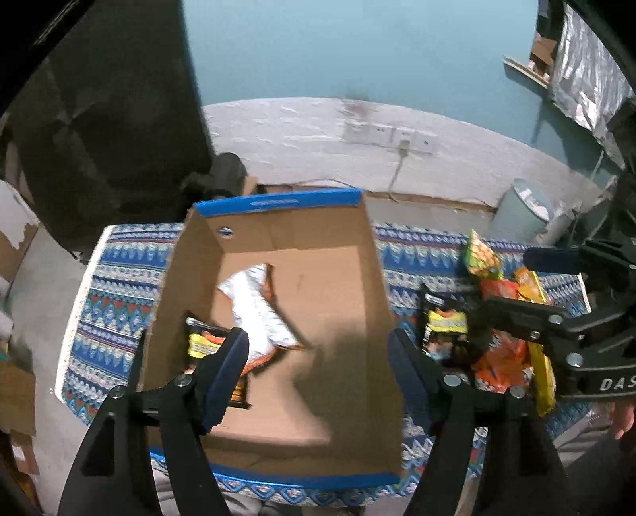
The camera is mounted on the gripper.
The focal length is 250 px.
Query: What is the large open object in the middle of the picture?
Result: It is an open cardboard box with blue edges.
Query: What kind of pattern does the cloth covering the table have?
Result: Decorative bands of geometric motifs
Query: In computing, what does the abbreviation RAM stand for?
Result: Random access memory
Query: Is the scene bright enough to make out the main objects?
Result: Yes, the scene is lit well enough to see the main objects clearly.
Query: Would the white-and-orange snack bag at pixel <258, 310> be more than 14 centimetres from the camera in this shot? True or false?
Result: true
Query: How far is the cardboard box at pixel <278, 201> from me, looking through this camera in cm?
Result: 29.5 centimetres
